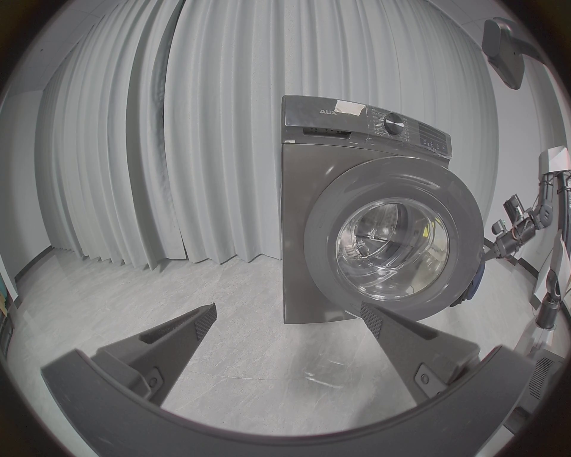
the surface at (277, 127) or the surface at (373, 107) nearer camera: the surface at (373, 107)
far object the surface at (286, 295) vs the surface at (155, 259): the surface at (155, 259)
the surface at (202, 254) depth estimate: 1025 millimeters
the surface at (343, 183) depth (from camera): 356 millimeters
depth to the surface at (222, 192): 898 millimeters
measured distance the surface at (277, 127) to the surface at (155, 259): 1150 millimeters
